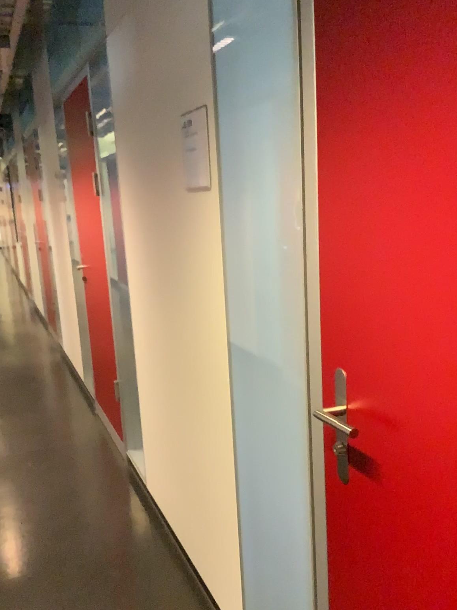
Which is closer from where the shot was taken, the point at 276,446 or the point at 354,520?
the point at 354,520

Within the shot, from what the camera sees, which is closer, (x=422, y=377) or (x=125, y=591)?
(x=422, y=377)

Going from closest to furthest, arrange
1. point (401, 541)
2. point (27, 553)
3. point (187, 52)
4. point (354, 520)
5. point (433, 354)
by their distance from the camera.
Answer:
point (433, 354), point (401, 541), point (354, 520), point (187, 52), point (27, 553)

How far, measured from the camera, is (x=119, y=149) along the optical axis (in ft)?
8.92

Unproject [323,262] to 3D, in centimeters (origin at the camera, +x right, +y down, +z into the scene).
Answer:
(19, -8, 124)

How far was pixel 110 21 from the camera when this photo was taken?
2.55m

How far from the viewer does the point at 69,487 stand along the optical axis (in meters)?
3.28

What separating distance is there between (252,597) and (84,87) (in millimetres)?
2831

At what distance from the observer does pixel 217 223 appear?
5.75 ft

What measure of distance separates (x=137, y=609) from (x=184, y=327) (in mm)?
1047

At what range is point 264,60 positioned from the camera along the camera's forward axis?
1.37m

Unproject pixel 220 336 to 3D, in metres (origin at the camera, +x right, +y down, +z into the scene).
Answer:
(-0.02, 0.09, 1.84)

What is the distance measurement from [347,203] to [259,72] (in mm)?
456

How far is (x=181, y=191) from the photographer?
203 cm

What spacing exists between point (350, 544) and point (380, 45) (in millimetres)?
914

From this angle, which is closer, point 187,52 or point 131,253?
point 187,52

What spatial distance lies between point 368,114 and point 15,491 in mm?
2891

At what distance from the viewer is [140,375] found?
118 inches

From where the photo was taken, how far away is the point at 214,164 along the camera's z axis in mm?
1726

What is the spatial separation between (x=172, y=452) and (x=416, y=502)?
1.61 m

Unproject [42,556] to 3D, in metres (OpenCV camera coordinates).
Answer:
(-0.79, 1.07, 2.64)

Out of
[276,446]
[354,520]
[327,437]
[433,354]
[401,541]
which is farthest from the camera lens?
[276,446]

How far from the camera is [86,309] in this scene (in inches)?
170
